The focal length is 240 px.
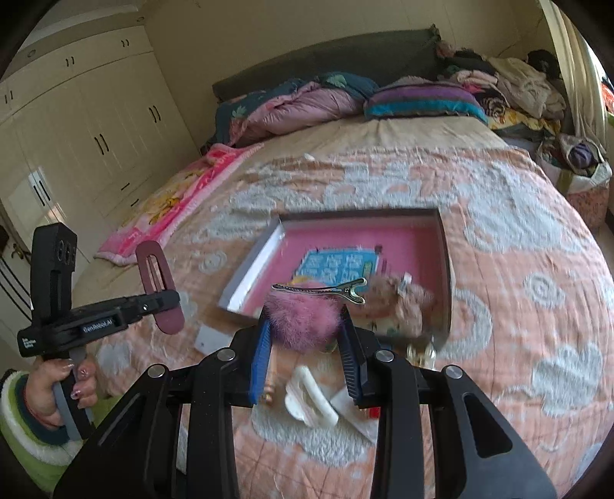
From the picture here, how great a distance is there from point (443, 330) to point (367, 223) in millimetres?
241

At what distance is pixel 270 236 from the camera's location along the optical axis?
0.440 metres

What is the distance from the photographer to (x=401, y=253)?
1.100 ft

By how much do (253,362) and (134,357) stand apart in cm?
42.9

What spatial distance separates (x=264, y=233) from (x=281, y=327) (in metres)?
0.342

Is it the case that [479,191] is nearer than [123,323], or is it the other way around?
[123,323]

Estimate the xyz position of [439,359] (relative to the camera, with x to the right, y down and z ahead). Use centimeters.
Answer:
(14.5, 11.5, 20.5)

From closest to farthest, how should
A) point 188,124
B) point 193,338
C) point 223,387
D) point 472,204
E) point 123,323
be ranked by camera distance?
point 223,387, point 123,323, point 193,338, point 472,204, point 188,124

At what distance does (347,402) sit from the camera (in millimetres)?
208

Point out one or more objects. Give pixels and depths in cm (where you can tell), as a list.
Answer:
- pink fluffy pom-pom hair clip (303, 318): 10.1 cm
- box (445, 261): 26.1 cm
- maroon clip (153, 268): 20.3 cm
- metal clasp (345, 289)
- white card (209, 339): 30.5 cm

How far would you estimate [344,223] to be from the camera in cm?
41.7

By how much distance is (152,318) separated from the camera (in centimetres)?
39.2

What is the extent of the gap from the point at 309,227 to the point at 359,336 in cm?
36.9

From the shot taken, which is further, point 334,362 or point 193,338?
point 193,338

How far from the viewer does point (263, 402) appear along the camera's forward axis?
233 mm

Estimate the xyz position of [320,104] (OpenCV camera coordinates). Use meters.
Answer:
(0.084, -0.812, 1.107)

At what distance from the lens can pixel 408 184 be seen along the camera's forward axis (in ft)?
1.587

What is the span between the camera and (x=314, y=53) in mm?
1443
